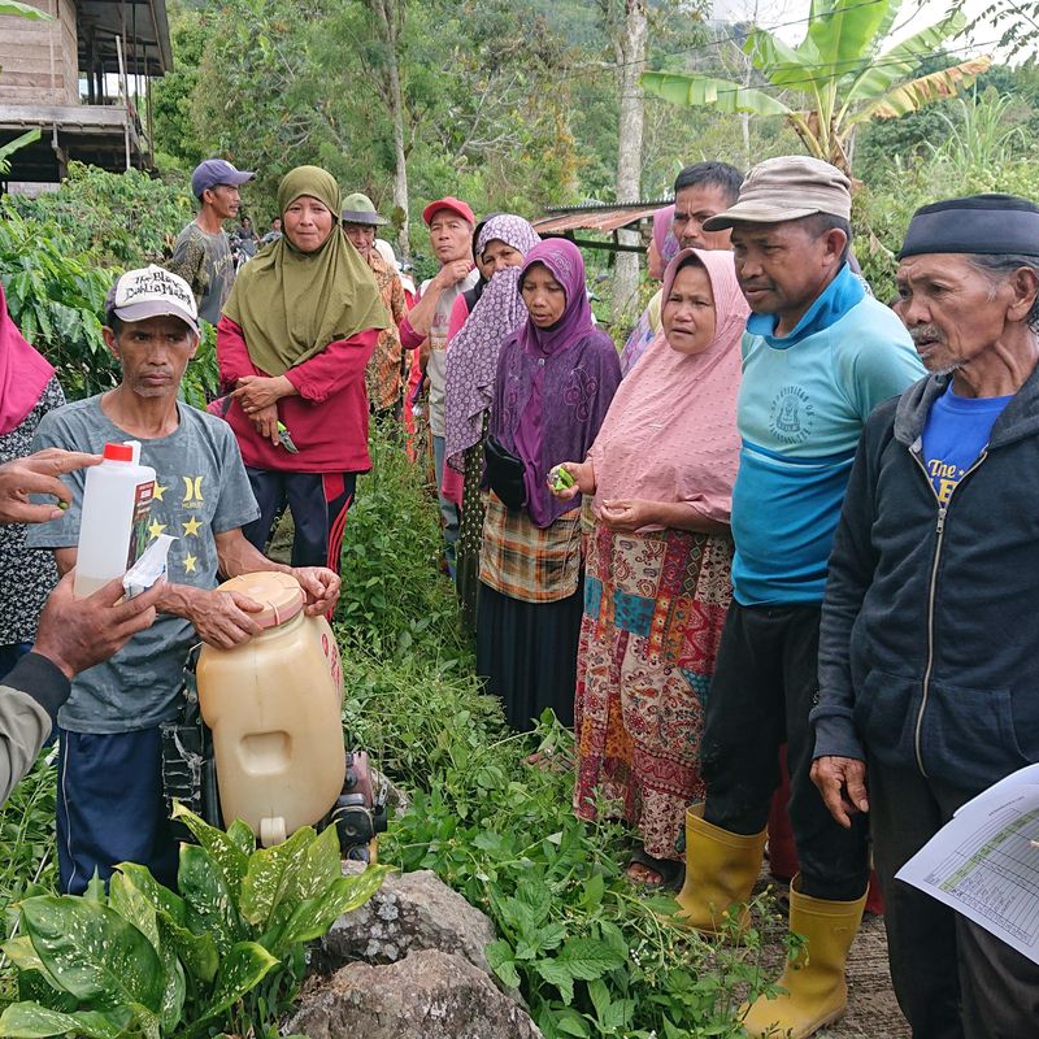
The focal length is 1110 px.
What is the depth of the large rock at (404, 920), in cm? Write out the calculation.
Endpoints: (321, 939), (493, 941)
Physical size ≈ 36.1 cm
Size in pixels = sqrt((493 - 321)^2 + (941 - 939)^2) = 172 px
Depth = focal length * physical size / size in pixels = 1110 * 36.1 / 172 = 233.0 cm
